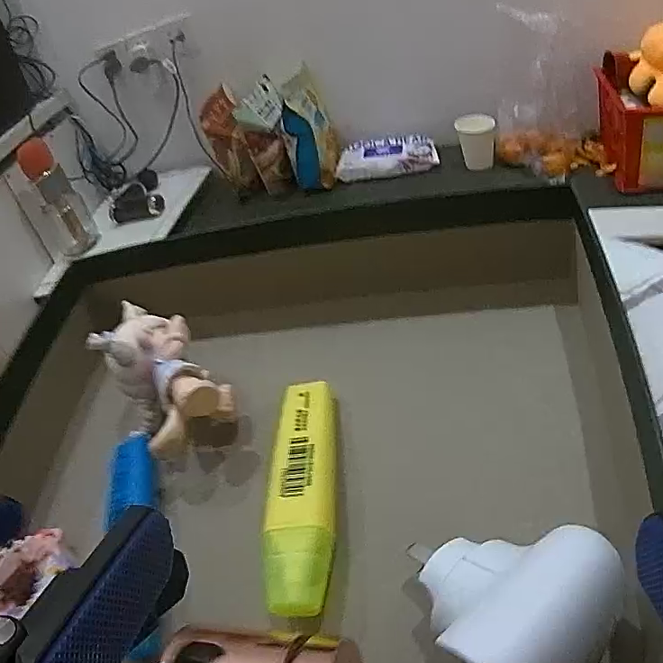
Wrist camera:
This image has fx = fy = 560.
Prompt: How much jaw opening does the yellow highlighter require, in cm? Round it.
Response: 3 cm

